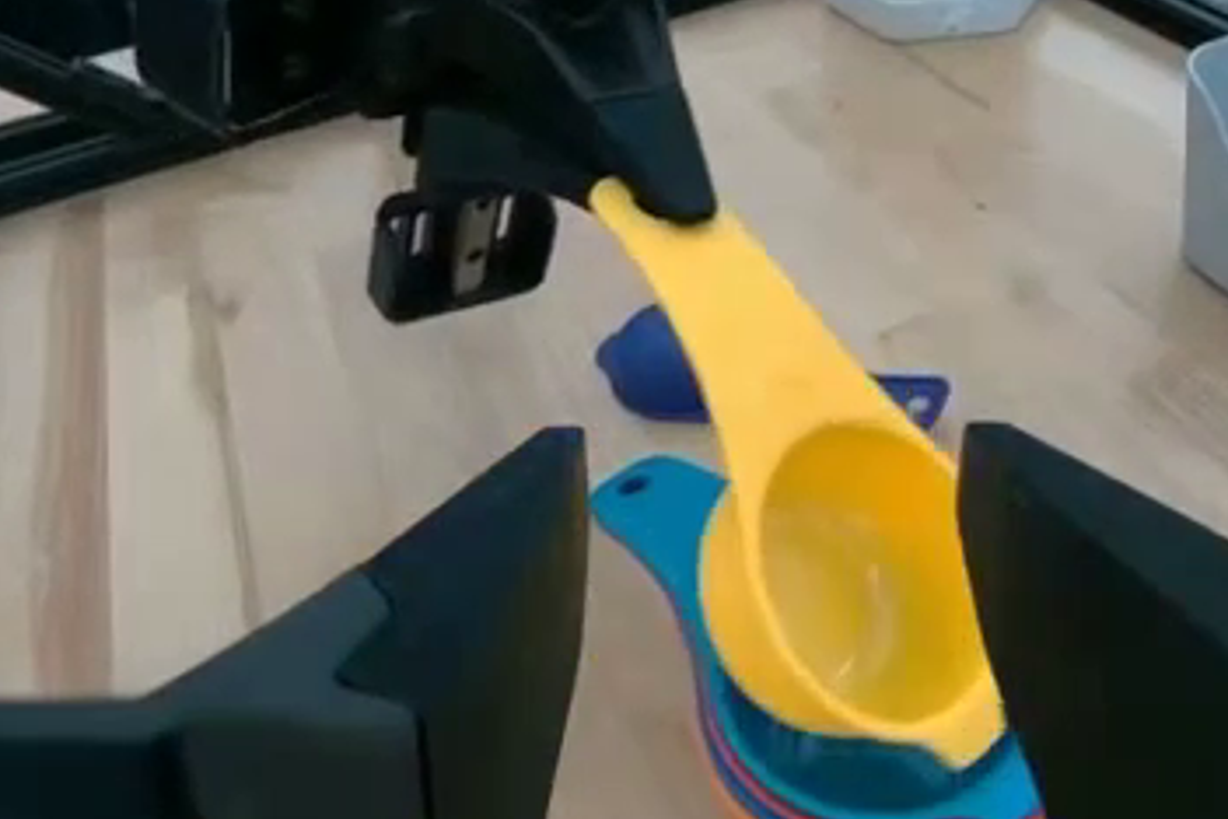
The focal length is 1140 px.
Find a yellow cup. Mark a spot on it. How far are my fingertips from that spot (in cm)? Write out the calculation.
Where the fingertips would meet: pixel (770, 468), depth ≈ 10.9 cm
Yellow cup: pixel (837, 596), depth ≈ 23.8 cm
Ahead = object depth - fingertip depth = 23.8 - 10.9 = 12.9 cm
Right of the fingertips ≈ 2.7 cm
Down from the fingertips ≈ 4.9 cm
Straight-line distance = √(ahead² + right² + down²) = √(12.9² + 2.7² + 4.9²) = 14.1 cm
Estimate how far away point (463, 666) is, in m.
0.065
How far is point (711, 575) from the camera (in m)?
0.231
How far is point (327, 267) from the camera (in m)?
0.508
